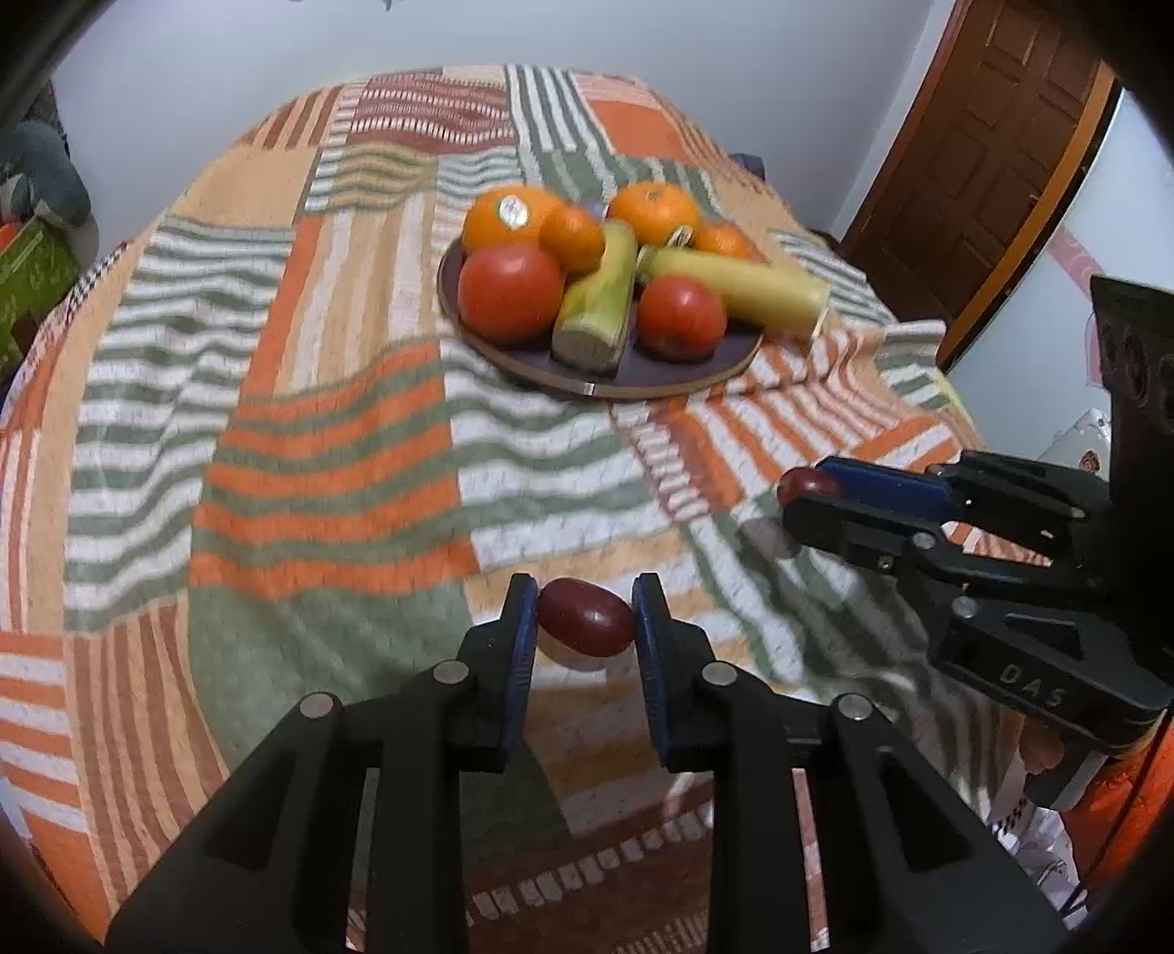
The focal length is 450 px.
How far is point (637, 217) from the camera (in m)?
0.252
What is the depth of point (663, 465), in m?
0.188
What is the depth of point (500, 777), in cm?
10.8
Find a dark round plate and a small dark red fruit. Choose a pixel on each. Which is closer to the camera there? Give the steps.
Dark round plate: at (661, 374), depth ~ 21.2 cm
Small dark red fruit: at (588, 617), depth ~ 11.4 cm
Depths: 11.4 < 21.2
Answer: small dark red fruit
